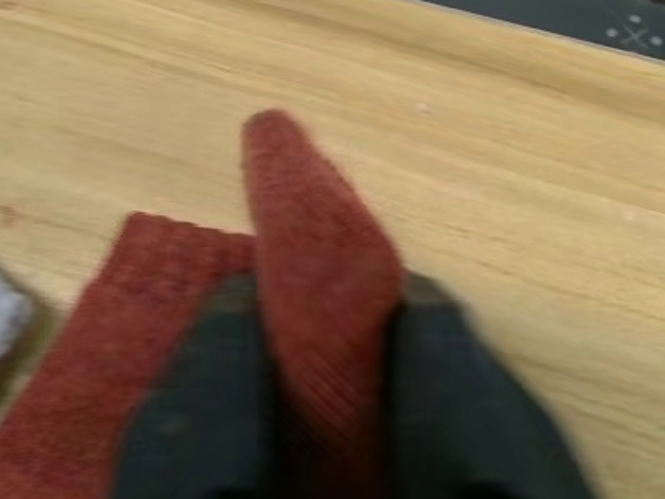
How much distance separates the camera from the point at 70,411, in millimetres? Approximately 85 mm
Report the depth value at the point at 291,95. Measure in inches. Approximately 4.7 in
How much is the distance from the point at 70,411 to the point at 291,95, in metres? Approximately 0.067 m
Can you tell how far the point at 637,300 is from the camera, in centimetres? Approximately 11.2 cm
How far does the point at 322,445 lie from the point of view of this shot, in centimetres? Approximately 7.6 cm
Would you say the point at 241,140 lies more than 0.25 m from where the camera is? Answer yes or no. No
